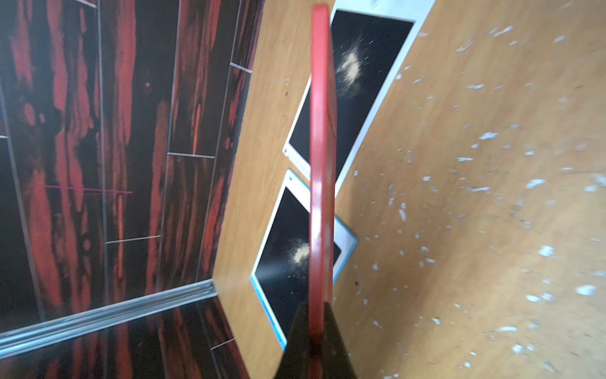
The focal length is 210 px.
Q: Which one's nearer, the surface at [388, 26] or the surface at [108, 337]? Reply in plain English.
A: Of the two, the surface at [388, 26] and the surface at [108, 337], the one nearest the camera is the surface at [388, 26].
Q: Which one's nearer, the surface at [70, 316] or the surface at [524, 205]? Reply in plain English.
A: Of the two, the surface at [70, 316] and the surface at [524, 205], the one nearest the camera is the surface at [524, 205].
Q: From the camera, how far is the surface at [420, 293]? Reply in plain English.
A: In camera coordinates, the surface at [420, 293] has a depth of 225 mm.
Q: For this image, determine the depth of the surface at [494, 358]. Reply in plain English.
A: From the viewpoint of this photo, the surface at [494, 358] is 183 mm away.
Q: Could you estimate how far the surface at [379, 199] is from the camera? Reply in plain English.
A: From the lens, the surface at [379, 199] is about 256 mm away.
